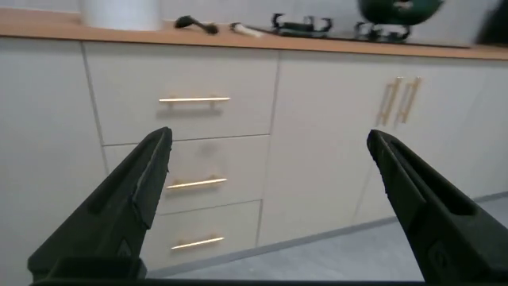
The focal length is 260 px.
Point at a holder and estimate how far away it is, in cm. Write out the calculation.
Pixel: (119, 12)
Edge pixels: (81, 15), (159, 15)
Size in the image = 159 - 81 = 78 px
Physical size: about 14.5 cm
Depth = focal length * physical size / size in the image = 260 * 14.5 / 78 = 48.3 cm
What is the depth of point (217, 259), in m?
0.945
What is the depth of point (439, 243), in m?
0.079
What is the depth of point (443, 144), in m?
1.084
